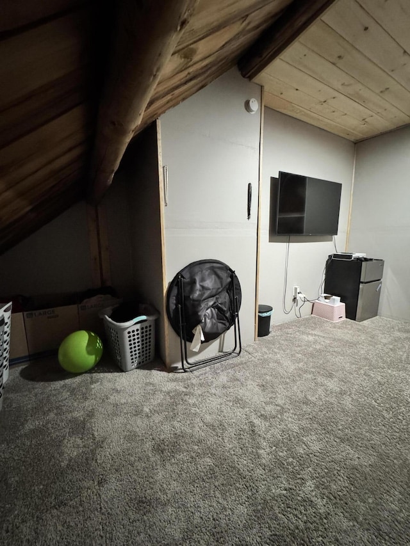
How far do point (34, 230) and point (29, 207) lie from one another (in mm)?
848

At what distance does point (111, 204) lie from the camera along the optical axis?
8.25ft

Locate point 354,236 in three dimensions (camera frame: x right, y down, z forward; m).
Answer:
(2.31, -0.56, 3.31)

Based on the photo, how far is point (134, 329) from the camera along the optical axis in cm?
171

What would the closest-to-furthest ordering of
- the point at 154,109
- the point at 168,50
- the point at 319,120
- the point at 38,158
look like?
the point at 168,50, the point at 38,158, the point at 154,109, the point at 319,120

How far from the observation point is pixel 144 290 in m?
2.21

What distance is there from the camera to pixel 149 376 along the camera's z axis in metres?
1.68

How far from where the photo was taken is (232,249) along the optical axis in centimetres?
197

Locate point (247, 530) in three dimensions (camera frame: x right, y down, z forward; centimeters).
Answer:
(16, 96, 80)

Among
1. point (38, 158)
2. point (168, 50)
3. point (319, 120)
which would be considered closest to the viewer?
point (168, 50)

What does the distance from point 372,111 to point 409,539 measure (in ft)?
11.0

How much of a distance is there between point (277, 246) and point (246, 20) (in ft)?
6.46

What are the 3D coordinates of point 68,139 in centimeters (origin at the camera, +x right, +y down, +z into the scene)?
(-67, -66, 105)

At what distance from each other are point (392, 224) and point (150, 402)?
359cm

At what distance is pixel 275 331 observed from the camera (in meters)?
2.56

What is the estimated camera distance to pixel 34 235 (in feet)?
7.26

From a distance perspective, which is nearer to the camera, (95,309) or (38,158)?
(38,158)

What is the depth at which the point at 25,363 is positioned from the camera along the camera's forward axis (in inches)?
72.6

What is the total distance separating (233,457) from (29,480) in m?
0.93

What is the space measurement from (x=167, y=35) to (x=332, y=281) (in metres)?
3.35

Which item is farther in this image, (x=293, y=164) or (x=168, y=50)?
(x=293, y=164)

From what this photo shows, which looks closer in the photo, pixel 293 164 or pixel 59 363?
pixel 59 363

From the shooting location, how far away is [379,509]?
860 mm
